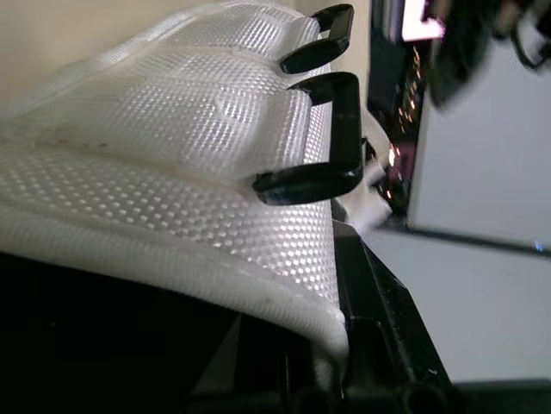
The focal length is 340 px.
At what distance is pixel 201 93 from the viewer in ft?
0.26

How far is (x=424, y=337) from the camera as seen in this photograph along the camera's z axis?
61 millimetres

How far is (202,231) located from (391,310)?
0.123 ft

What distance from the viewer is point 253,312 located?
0.194ft

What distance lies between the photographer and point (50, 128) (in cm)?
7.0

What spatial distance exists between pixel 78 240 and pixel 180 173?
23 millimetres

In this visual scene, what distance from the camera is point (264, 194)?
6.1 cm

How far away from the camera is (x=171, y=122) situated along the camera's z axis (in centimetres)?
7.0

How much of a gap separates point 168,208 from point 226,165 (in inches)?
0.54

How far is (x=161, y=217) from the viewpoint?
64 mm

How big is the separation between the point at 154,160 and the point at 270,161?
2.3 cm

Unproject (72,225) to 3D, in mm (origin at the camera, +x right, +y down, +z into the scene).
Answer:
(-39, 3, 63)

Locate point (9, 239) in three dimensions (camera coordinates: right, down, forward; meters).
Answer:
(-0.049, 0.005, 0.061)

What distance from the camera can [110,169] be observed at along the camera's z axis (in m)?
0.07

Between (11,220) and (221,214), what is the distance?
0.04 metres

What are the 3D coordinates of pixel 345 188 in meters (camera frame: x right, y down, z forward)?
(0.013, -0.004, 0.062)

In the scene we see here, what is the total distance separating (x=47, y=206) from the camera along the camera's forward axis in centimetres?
6.3
